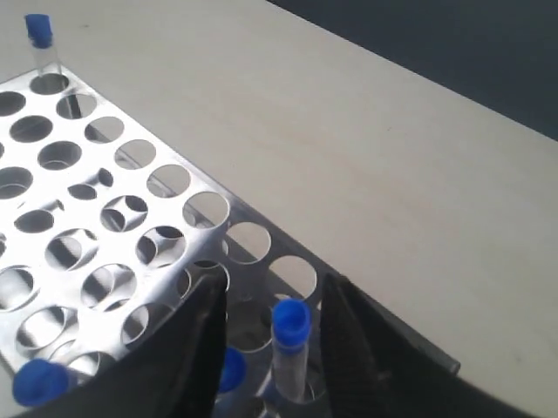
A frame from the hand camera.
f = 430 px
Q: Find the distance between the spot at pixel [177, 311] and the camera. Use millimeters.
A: 93 millimeters
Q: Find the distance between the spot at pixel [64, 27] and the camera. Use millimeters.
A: 449 millimeters
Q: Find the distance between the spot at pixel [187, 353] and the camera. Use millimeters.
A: 77 millimeters
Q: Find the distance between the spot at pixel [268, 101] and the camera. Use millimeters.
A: 394 millimeters
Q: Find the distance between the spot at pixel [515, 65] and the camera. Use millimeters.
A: 479 millimeters
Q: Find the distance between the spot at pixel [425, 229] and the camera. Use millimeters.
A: 312 millimeters
